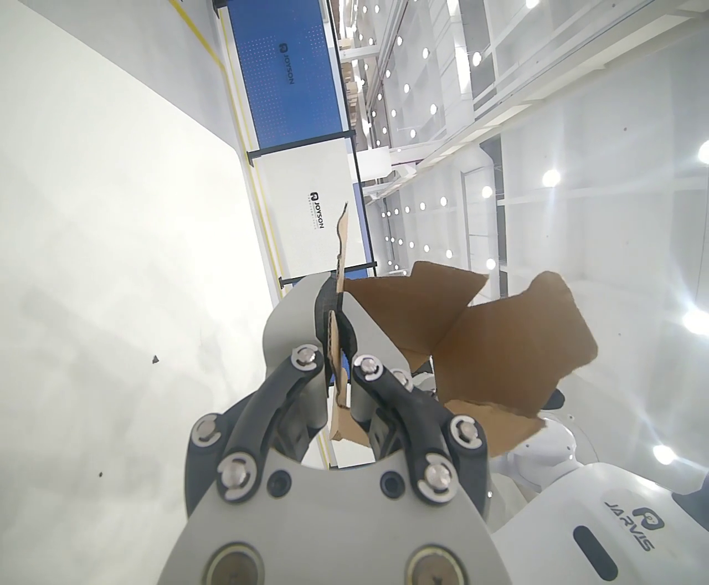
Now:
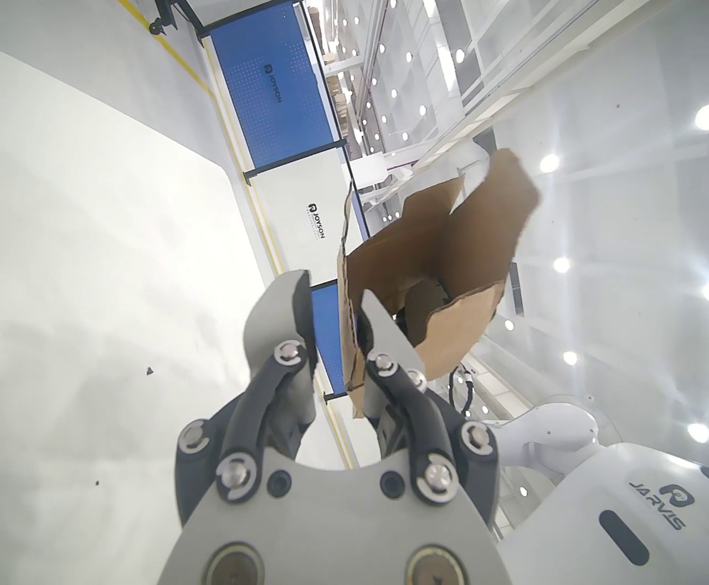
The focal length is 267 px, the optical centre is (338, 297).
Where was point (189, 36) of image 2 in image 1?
[205, 4]
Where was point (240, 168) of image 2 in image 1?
[244, 147]
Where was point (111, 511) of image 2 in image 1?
[104, 502]
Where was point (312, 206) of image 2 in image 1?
[314, 194]
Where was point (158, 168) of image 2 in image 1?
[169, 144]
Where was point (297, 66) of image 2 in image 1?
[312, 49]
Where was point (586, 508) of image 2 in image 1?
[561, 522]
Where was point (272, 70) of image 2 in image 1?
[287, 50]
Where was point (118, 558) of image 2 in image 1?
[109, 550]
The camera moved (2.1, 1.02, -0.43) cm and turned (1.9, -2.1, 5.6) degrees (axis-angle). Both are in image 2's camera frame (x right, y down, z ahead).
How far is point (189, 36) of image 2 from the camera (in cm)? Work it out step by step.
Same point in image 1: (205, 4)
Lens distortion: too large to triangulate
Depth by eye: about 231.5 cm
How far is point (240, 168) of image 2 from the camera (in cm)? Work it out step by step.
Same point in image 1: (244, 147)
Lens distortion: small
With the camera's turn undone = (244, 147) rotated by (-1.9, 2.1, -5.6) degrees = (243, 169)
Disparity in x = 243 - 240 = 3 px, too small to triangulate
Depth by eye: about 283.3 cm
